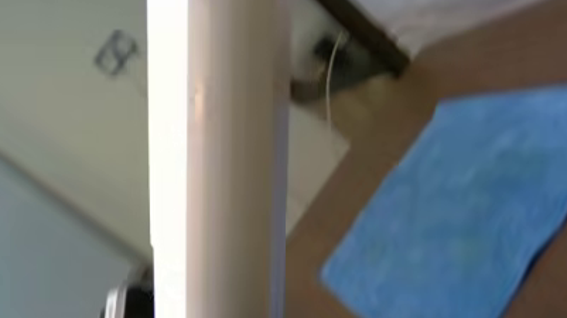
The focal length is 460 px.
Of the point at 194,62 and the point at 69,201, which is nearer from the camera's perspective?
the point at 194,62

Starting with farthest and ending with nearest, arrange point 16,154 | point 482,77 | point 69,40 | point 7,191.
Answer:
point 69,40
point 16,154
point 7,191
point 482,77

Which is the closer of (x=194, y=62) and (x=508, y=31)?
(x=194, y=62)

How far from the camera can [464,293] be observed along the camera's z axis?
43.2 centimetres

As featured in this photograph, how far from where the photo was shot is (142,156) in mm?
1702

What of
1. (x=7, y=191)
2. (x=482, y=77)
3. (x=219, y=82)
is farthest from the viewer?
(x=7, y=191)

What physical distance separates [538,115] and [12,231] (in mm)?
1389

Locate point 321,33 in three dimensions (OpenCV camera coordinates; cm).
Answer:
(13.5, -47.2, 183.5)

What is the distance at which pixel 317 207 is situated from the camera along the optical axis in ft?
2.808

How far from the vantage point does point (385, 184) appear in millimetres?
698

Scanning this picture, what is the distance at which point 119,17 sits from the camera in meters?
1.721

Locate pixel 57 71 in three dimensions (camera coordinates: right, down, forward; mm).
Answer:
(-821, -321, 1610)

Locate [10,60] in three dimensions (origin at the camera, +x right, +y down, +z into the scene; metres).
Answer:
(-0.965, -0.355, 1.548)

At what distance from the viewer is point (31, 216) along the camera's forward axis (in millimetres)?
1404

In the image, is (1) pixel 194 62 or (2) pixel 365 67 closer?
(1) pixel 194 62

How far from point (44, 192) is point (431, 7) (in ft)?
4.251

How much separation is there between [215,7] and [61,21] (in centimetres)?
182.6

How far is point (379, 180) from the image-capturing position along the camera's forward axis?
72.3 centimetres

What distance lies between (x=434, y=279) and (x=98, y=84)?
4.947 ft

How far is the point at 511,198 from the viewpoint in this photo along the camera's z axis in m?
0.468

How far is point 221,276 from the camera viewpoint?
68mm

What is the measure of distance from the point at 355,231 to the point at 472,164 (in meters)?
0.189

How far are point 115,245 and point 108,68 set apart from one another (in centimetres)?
65.9
